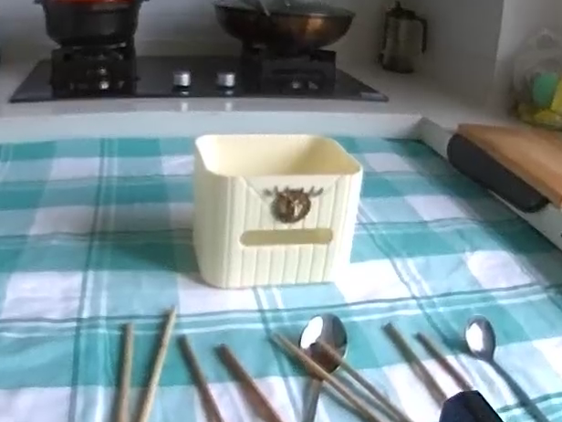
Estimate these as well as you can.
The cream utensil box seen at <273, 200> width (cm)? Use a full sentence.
To fit around the cream utensil box seen at <273, 200>, the fingers should spread 16.6 cm.

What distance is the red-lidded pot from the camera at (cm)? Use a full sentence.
The red-lidded pot sits 108.4 cm from the camera.

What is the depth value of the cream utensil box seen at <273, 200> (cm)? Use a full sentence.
In camera coordinates, the cream utensil box seen at <273, 200> has a depth of 54.0 cm.

